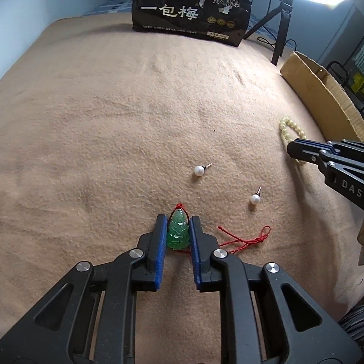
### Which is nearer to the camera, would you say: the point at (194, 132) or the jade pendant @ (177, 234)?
the jade pendant @ (177, 234)

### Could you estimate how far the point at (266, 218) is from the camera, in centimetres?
13.8 centimetres

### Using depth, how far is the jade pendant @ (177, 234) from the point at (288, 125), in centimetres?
20.1 centimetres

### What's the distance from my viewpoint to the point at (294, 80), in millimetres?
228 millimetres

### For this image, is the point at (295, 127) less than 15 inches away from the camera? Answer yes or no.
yes

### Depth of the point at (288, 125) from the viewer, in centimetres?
19.2 centimetres

